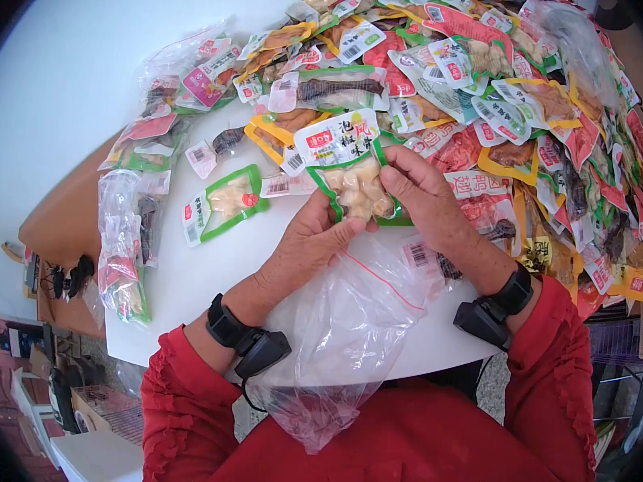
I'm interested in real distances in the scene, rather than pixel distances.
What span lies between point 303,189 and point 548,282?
0.318 meters

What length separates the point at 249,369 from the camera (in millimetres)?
239

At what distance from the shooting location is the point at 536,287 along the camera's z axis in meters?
0.182

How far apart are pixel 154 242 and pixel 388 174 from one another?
0.352m

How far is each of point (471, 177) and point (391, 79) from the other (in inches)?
6.97

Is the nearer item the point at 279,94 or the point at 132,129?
the point at 279,94

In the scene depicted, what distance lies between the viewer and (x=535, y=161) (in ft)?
0.702

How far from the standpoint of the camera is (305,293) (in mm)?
278

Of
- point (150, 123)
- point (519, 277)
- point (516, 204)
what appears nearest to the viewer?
point (519, 277)

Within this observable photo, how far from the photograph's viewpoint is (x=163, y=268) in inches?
12.79

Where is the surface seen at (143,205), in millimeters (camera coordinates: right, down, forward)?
(-294, -59, 328)

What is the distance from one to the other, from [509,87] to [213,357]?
1.558ft

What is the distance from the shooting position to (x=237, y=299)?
23.6 centimetres

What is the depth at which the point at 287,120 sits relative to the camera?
299mm

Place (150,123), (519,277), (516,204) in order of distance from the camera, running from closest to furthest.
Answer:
(519,277), (516,204), (150,123)

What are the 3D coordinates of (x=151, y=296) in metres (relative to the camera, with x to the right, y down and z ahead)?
(-0.272, 0.088, 0.319)

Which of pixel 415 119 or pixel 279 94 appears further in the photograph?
pixel 279 94

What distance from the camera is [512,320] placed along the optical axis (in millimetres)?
202

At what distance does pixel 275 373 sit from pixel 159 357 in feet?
0.459

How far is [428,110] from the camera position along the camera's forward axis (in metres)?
0.265

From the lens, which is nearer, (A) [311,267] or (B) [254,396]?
(A) [311,267]

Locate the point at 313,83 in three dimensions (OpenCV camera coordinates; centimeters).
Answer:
(-1.2, -21.4, 28.8)

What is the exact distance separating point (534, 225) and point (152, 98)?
2.200 feet
